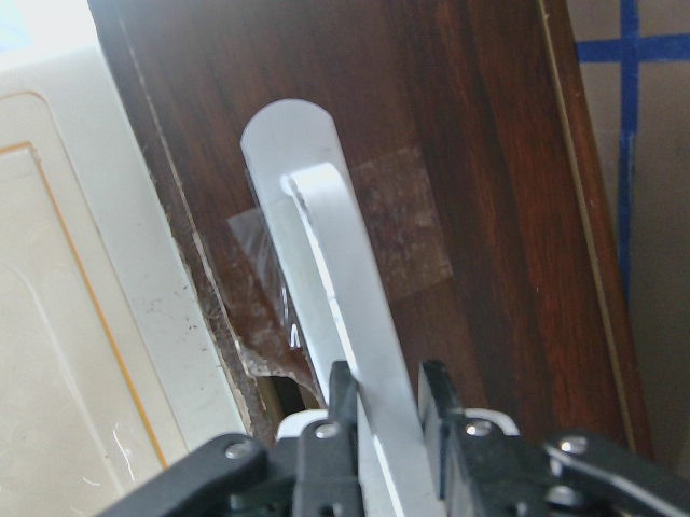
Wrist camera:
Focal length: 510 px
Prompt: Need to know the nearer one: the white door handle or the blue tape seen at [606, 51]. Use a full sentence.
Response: Of the white door handle and the blue tape seen at [606, 51], the camera is closer to the white door handle.

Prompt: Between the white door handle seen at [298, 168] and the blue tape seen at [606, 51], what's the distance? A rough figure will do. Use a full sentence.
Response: The vector from the white door handle seen at [298, 168] to the blue tape seen at [606, 51] has a length of 16 cm.

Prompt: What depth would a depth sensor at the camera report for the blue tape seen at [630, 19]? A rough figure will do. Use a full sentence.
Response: The camera sees the blue tape seen at [630, 19] at a depth of 21 cm.

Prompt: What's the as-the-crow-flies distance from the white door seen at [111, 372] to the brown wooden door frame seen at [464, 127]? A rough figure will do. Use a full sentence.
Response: The Euclidean distance from the white door seen at [111, 372] to the brown wooden door frame seen at [464, 127] measures 19 cm.

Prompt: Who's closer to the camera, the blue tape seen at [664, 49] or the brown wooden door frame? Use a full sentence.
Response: The blue tape seen at [664, 49] and the brown wooden door frame differ in depth, and the closer of them is the blue tape.

